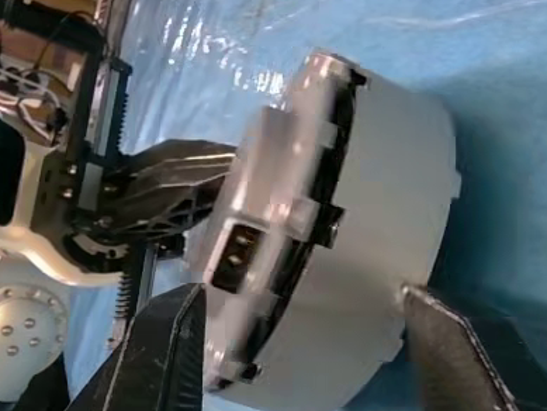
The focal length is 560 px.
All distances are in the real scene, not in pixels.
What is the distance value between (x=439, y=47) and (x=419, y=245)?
7.7 centimetres

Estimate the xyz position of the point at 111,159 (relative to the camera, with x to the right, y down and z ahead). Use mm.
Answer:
(-66, -18, 224)

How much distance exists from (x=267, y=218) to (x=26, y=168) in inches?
5.26

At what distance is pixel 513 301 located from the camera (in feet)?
0.379

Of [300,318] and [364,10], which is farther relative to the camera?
[364,10]

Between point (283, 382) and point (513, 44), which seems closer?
point (283, 382)

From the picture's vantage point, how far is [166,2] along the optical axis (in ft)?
1.872

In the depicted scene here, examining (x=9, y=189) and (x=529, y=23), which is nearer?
(x=529, y=23)

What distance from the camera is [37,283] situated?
278mm

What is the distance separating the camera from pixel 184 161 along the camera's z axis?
196 mm

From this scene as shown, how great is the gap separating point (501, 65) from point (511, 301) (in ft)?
0.193

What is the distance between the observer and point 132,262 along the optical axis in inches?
8.65

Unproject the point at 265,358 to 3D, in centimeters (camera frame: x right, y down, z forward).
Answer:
(-0.2, 3.1, 11.3)

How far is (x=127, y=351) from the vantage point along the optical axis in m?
0.073

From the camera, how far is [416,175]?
0.114 metres

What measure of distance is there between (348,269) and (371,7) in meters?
0.128

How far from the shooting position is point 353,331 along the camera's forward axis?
11.1 centimetres

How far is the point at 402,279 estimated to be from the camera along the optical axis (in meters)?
0.109

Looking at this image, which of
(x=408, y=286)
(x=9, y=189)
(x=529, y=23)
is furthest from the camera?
(x=9, y=189)

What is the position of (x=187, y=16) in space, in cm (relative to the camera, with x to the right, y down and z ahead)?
(-7.0, -15.3, 45.9)

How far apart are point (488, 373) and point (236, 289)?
0.056 metres

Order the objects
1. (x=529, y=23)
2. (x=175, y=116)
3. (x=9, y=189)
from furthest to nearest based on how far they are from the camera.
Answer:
(x=175, y=116) > (x=9, y=189) > (x=529, y=23)
